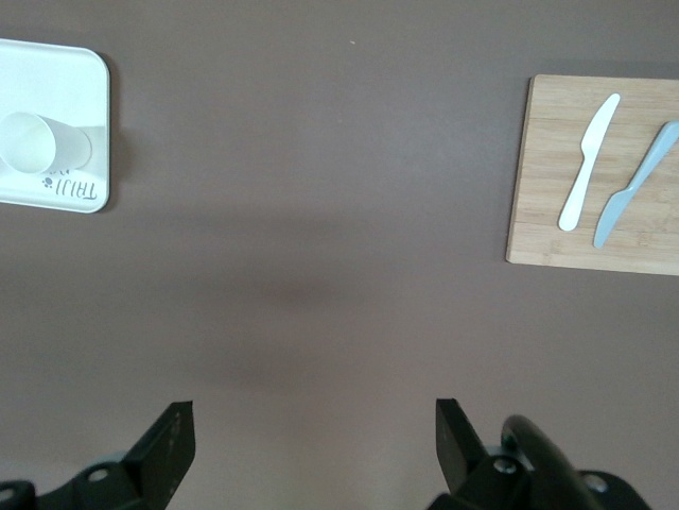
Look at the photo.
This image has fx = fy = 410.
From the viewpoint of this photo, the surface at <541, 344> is 0.576 meters away.
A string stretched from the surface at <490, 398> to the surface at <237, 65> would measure 0.584 meters.
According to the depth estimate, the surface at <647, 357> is 0.567 meters from the camera.
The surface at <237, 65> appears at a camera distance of 0.540 meters.
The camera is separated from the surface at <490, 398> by 0.596 meters.
